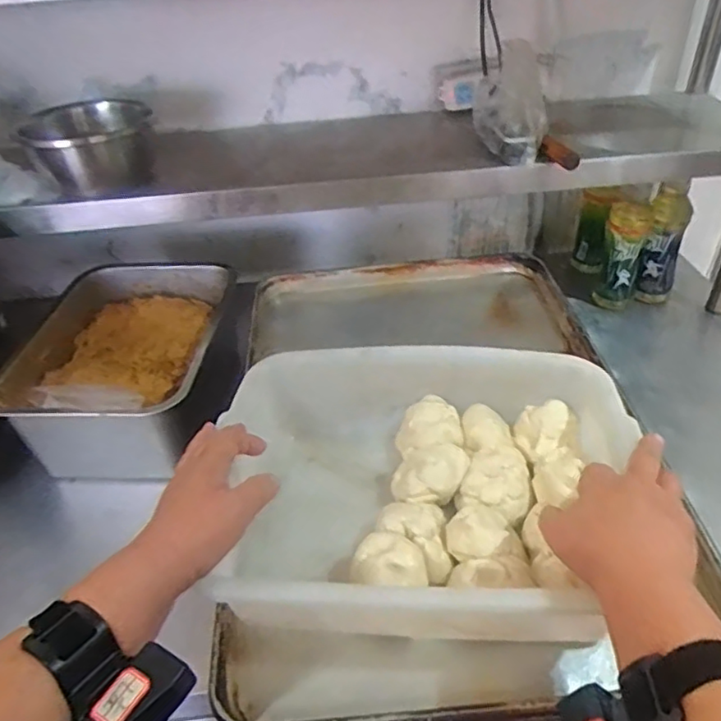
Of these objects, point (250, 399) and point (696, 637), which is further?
point (250, 399)

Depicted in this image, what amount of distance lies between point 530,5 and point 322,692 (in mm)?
1047

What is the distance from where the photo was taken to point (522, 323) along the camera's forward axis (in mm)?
815

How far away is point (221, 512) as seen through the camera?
1.372 ft

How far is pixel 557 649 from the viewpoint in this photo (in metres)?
0.464

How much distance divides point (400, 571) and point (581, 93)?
0.979 m

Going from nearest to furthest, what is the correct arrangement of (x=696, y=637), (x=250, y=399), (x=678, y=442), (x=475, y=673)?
(x=696, y=637)
(x=475, y=673)
(x=250, y=399)
(x=678, y=442)

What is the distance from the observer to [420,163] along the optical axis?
1043 millimetres

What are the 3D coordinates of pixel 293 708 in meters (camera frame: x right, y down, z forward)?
(-0.049, 0.255, 0.455)

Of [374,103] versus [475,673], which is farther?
[374,103]

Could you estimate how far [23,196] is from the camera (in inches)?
34.72

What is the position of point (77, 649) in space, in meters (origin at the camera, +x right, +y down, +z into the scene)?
(-0.158, 0.161, 0.346)

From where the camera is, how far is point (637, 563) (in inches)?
14.28

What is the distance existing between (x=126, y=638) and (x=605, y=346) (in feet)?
2.880

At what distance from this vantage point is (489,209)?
1.248 meters

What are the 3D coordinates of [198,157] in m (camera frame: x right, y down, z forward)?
(-0.258, -0.323, 0.981)

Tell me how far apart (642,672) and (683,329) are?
0.919 metres

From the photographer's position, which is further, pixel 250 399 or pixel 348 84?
pixel 348 84

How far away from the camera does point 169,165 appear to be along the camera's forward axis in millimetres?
947

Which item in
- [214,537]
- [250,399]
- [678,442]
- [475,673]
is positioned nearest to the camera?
[214,537]

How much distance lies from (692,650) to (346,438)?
39.7 cm

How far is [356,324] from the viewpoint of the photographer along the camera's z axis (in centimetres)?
84.1

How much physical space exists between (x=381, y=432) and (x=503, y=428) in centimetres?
13.0
